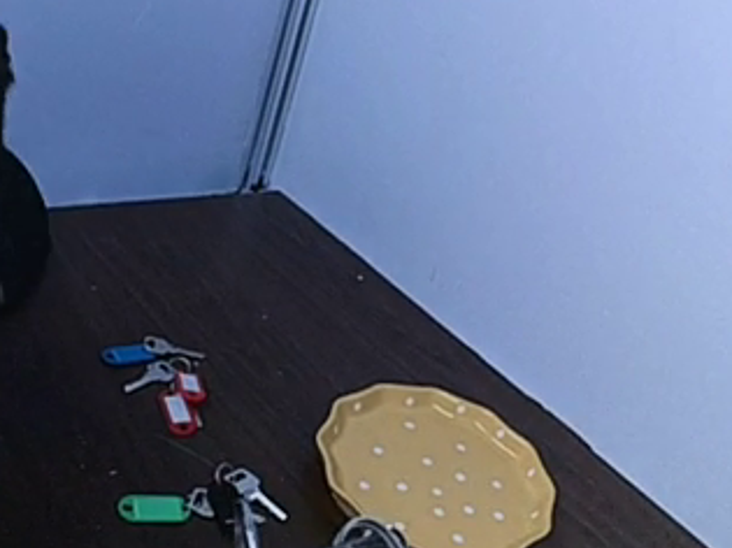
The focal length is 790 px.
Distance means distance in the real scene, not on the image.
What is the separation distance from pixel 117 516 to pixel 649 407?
0.463 metres

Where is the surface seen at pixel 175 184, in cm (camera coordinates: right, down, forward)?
(-24.2, -11.3, 97.8)

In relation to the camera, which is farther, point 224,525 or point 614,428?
point 614,428

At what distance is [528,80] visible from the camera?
73.8cm

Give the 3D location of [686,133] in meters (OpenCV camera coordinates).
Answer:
(0.276, -0.113, 0.631)

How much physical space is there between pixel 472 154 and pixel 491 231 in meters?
0.080

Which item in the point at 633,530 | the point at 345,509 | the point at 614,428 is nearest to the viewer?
the point at 345,509

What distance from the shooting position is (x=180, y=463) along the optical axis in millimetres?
549

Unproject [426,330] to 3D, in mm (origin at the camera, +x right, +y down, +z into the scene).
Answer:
(63, 59, 819)

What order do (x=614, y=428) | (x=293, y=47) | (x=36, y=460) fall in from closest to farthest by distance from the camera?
1. (x=36, y=460)
2. (x=614, y=428)
3. (x=293, y=47)

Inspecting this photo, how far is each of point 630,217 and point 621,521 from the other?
264 millimetres

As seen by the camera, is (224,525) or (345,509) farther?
(345,509)

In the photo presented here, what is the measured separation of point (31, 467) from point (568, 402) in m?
0.490

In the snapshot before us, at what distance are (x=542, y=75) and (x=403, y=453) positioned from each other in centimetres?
37.2

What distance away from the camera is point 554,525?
0.611m

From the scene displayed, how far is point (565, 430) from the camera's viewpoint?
73.7 centimetres

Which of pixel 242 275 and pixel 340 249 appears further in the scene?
pixel 340 249

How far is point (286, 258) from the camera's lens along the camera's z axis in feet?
2.811

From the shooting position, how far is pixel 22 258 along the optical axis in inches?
8.97

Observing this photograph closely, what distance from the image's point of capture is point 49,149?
2.722ft

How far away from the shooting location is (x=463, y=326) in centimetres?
83.0

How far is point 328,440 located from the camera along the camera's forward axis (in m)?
0.603

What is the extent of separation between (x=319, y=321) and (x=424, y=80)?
0.283 m
